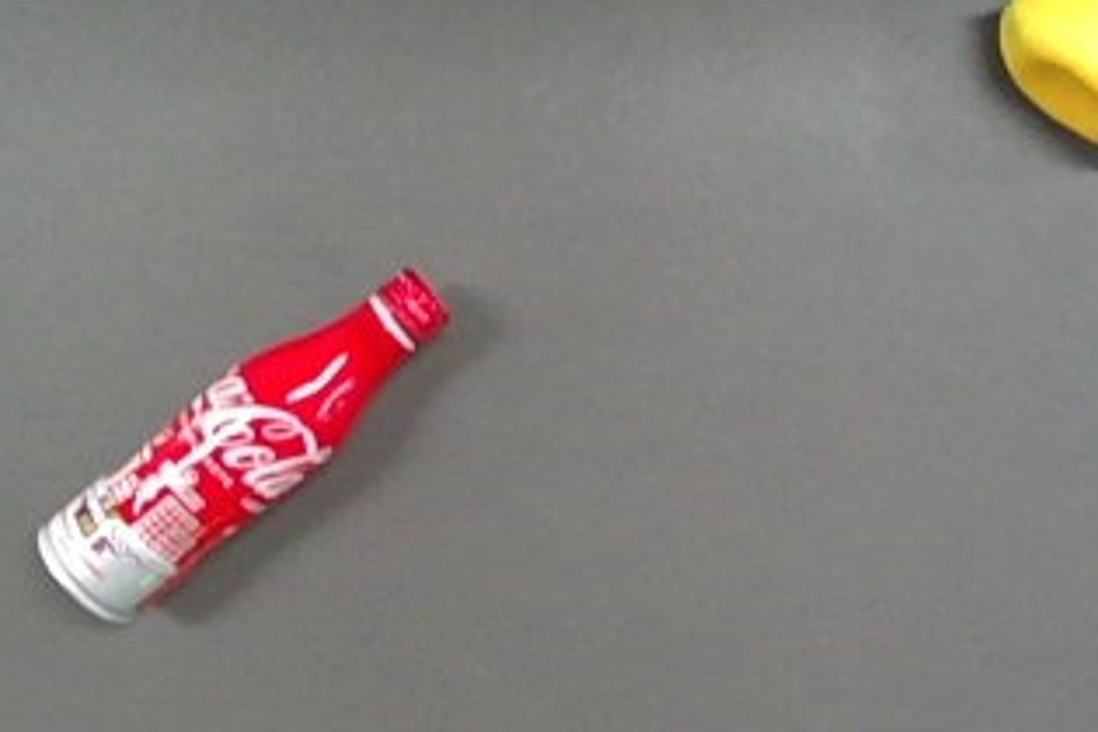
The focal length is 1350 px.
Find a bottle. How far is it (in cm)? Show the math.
Position in the image: (270, 423)
Opposite edges: (68, 589), (431, 290)
Apparent span = √((431 - 68)² + (589 - 290)²) = 470 px
Real span ≈ 18.6 cm
Distance = focal length × real span / apparent span = 1350 × 18.6 / 470 = 53.4 cm
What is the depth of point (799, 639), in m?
0.585
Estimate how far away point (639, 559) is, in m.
0.581
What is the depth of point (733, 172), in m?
0.566
